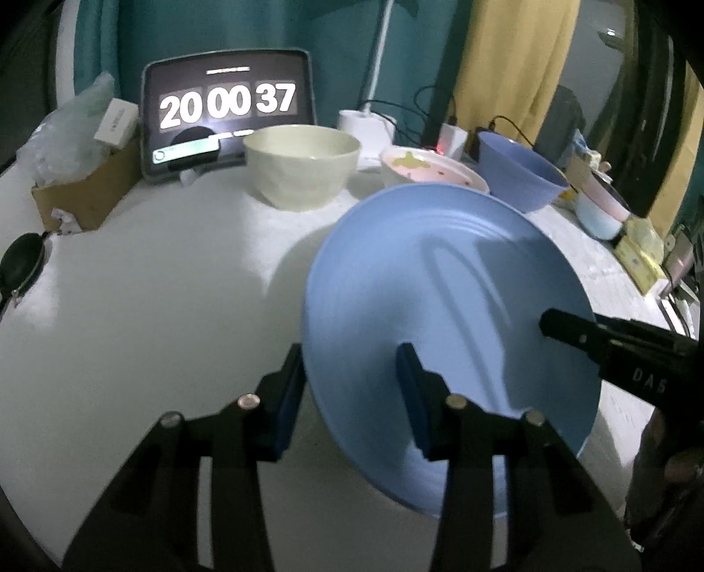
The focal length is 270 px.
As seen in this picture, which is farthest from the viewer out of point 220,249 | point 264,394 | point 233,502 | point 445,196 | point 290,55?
point 290,55

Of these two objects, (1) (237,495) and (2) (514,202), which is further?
(2) (514,202)

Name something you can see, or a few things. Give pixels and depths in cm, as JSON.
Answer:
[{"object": "tablet clock", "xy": [229, 115], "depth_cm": 28.0}, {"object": "cream bowl", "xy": [304, 172], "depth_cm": 21.3}, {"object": "large blue plate", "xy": [445, 299], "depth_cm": 15.3}]

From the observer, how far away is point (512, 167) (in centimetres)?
28.6

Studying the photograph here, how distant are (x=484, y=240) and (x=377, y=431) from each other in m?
0.145

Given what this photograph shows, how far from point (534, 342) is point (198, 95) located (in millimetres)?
439

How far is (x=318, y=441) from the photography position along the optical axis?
0.123m

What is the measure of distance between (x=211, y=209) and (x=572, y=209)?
0.649 meters

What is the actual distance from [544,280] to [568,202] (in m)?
0.439

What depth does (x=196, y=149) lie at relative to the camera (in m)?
0.272

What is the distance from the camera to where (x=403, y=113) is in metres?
0.404

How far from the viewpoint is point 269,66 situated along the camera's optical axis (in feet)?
0.917

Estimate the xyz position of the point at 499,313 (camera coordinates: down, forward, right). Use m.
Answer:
(0.019, 0.153, 0.095)

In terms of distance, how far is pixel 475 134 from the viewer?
0.401 metres

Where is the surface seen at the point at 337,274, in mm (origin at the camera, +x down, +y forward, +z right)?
(-5, 135, -6)

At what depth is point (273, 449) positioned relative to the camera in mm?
64

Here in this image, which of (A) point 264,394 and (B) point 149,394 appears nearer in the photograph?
(A) point 264,394

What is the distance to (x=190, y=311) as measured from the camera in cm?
16.3
